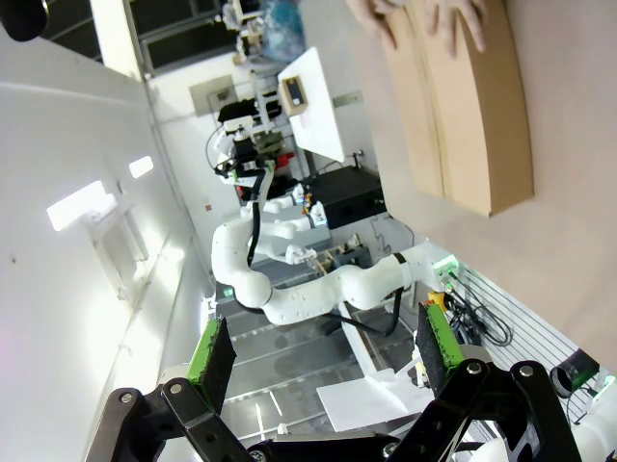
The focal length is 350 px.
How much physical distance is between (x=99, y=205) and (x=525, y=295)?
3.447 m

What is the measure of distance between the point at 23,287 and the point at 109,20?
4909 millimetres

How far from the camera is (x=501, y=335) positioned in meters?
0.932

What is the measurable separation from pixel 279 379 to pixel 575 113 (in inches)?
168.89

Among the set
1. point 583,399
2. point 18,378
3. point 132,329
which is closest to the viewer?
point 583,399

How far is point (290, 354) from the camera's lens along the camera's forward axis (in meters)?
4.466

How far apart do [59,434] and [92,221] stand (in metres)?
1.912

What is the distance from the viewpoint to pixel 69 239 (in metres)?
2.307

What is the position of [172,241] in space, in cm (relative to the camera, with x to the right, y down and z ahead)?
(-209.0, 4.2, 511.1)

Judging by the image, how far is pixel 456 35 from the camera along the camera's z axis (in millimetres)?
403

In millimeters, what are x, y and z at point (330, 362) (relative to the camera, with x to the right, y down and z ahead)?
(263, 1530, 4155)

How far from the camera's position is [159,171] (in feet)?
17.945

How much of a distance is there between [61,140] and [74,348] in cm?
176.2

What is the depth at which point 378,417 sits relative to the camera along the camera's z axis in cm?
106.5

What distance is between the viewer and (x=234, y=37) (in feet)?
19.226

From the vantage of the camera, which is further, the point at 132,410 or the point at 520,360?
the point at 520,360

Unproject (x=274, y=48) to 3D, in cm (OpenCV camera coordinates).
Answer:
(-45.7, -251.0, 417.4)

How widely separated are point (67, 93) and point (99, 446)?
3.743 meters

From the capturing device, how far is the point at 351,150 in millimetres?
3785

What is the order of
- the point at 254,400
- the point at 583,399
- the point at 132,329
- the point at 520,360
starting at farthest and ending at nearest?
1. the point at 254,400
2. the point at 132,329
3. the point at 520,360
4. the point at 583,399

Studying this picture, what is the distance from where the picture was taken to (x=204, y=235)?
6575mm

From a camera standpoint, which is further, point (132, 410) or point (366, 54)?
point (366, 54)

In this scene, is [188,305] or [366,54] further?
[188,305]
